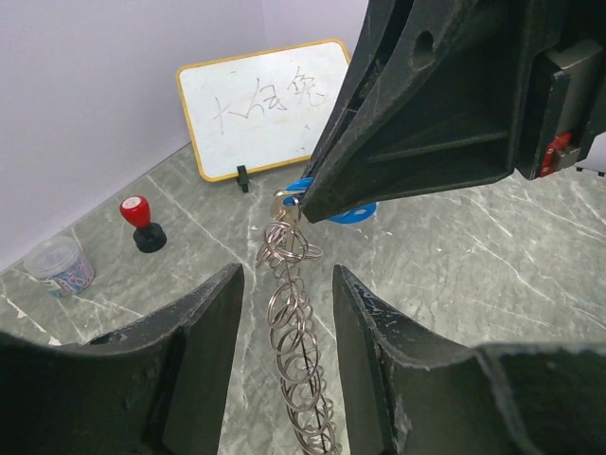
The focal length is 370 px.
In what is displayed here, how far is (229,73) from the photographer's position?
0.623 metres

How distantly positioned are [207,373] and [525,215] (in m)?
0.527

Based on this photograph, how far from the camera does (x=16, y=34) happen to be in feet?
1.490

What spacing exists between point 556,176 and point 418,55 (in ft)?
1.903

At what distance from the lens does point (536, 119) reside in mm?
111

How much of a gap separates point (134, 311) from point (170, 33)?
47.1cm

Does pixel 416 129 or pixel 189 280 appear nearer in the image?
pixel 416 129

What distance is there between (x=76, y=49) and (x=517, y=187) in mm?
667

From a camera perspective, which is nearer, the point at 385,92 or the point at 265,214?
the point at 385,92

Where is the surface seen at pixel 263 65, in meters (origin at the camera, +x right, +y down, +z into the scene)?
(-0.066, -0.281, 0.633)

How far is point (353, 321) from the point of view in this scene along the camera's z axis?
0.307 ft

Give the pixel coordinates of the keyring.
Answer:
(289, 313)

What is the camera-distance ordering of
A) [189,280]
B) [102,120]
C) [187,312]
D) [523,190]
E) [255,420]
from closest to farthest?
[187,312]
[255,420]
[189,280]
[523,190]
[102,120]

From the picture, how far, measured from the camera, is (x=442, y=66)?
11.1 cm

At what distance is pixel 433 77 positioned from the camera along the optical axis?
11.3 centimetres

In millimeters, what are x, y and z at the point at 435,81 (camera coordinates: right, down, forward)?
(41, -46, 114)

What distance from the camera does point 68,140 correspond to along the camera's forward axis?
0.554 meters

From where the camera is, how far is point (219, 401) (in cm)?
11.2
